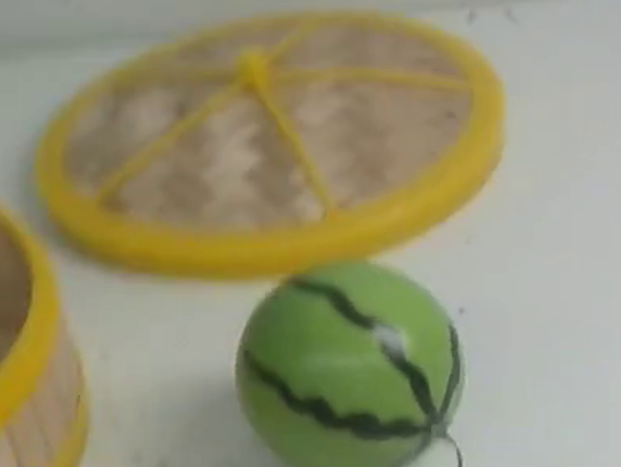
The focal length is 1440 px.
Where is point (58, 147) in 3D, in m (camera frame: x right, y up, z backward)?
(-0.120, 0.041, -0.692)

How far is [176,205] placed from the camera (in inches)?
24.82

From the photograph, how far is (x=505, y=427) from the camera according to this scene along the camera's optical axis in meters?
0.520

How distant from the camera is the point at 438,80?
0.675 metres

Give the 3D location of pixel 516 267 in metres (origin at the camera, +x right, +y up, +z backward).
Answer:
(0.082, -0.014, -0.597)

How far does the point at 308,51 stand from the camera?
0.700 metres

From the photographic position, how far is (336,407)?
1.515 ft

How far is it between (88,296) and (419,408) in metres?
0.200

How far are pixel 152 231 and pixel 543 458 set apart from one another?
8.05 inches

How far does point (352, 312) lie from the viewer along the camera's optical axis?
46.6 cm

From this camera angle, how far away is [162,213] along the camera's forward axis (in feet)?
2.067

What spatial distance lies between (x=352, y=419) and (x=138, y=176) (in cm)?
22.4

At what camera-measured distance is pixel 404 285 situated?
48.0 cm

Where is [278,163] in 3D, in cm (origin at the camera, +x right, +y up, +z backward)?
(-1.4, 3.0, -63.1)

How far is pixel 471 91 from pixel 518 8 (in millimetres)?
135

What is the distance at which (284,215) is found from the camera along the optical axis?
2.008 feet

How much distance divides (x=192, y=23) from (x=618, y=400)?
0.388 m

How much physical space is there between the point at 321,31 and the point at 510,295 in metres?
0.197
